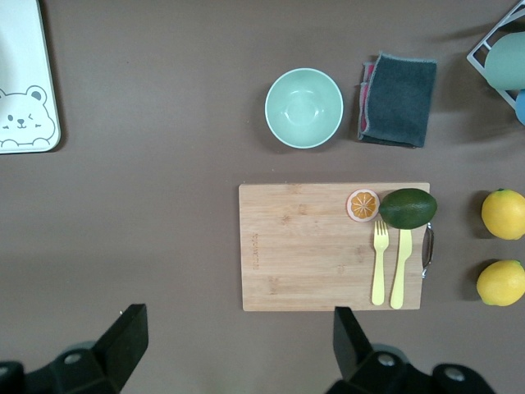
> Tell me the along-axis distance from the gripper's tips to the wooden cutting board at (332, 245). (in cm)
39.5 centimeters along the approach axis.
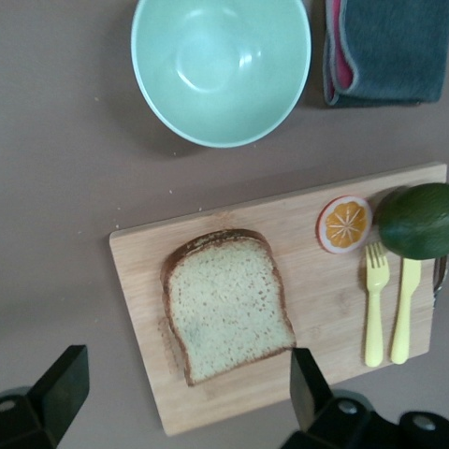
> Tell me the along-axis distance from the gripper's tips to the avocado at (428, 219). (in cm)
14.2 centimeters along the approach axis.
